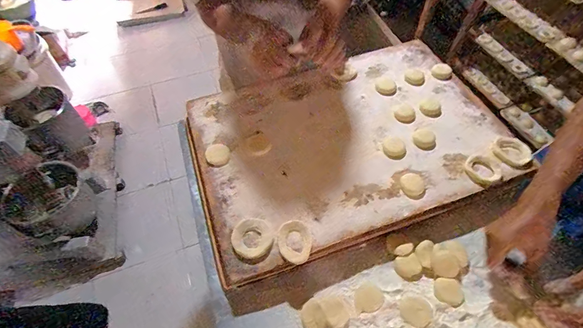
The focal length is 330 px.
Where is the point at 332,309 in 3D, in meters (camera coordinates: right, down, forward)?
(0.066, 0.235, 0.535)

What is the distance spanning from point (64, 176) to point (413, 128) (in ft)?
4.497

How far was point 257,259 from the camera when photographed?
1.757 feet

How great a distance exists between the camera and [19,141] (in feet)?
3.846

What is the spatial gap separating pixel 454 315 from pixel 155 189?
1592 mm

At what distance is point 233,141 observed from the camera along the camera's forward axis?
688mm

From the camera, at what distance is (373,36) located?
1.893m

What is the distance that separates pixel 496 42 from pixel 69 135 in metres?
2.233

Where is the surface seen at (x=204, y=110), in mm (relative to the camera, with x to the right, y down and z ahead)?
(-190, -117, 728)

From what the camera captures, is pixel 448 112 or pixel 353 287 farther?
pixel 448 112

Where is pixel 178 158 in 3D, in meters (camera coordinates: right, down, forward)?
(-0.643, -0.032, 1.886)

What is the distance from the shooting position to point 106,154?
1.827 m

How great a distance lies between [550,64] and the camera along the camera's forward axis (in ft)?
4.967

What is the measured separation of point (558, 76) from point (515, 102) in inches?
9.13

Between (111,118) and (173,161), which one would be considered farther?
(111,118)

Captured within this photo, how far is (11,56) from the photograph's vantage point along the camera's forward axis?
3.977 feet

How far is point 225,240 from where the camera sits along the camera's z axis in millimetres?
555

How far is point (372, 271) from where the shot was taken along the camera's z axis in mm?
571

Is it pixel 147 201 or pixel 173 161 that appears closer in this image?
pixel 147 201

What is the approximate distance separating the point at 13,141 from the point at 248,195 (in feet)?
3.405

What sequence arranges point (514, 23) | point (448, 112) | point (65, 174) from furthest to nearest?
point (514, 23), point (65, 174), point (448, 112)

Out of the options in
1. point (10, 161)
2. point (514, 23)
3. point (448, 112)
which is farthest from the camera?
point (514, 23)

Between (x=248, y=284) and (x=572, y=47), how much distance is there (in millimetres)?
1672
